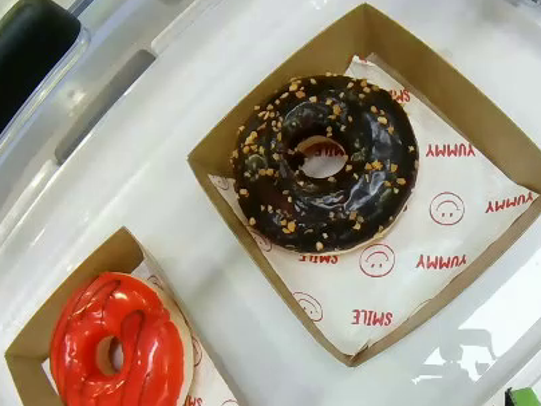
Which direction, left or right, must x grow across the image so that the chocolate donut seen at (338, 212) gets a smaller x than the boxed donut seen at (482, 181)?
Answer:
right
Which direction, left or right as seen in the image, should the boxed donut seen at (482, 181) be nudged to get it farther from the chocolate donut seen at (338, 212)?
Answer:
right
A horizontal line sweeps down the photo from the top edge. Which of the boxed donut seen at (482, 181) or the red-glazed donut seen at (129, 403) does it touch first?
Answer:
the boxed donut
